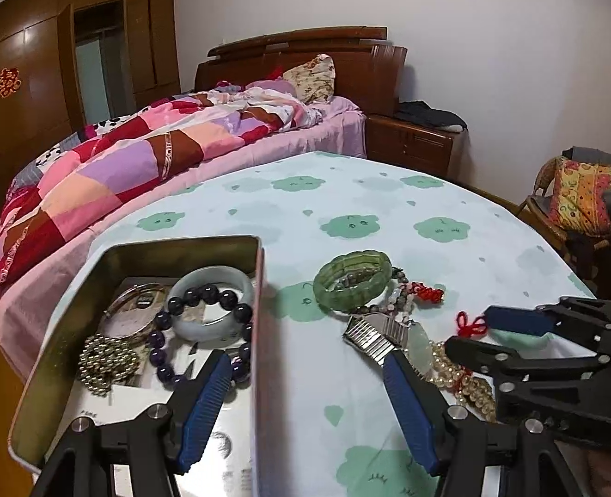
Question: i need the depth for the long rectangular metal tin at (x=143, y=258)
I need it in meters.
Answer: 0.22

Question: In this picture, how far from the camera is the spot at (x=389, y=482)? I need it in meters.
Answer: 0.11

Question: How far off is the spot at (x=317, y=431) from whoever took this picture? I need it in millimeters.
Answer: 137

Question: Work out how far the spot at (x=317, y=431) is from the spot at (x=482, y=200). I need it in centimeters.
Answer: 37

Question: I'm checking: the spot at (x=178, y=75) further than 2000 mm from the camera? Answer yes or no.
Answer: yes

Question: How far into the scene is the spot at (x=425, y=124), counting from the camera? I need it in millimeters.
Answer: 1386

